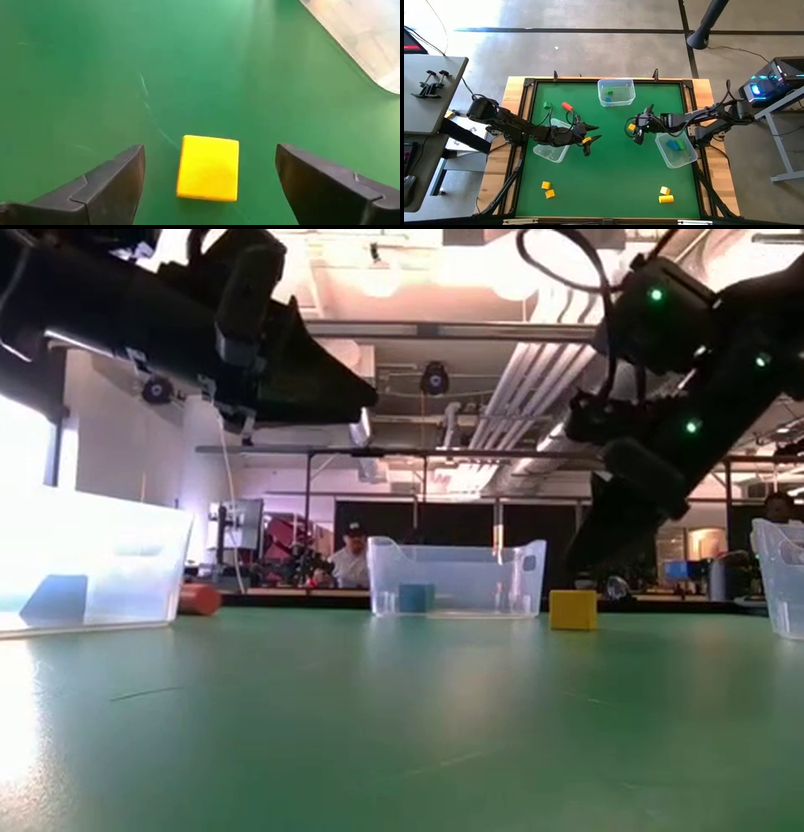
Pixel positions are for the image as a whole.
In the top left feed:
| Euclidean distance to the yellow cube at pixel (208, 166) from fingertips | 20 mm |
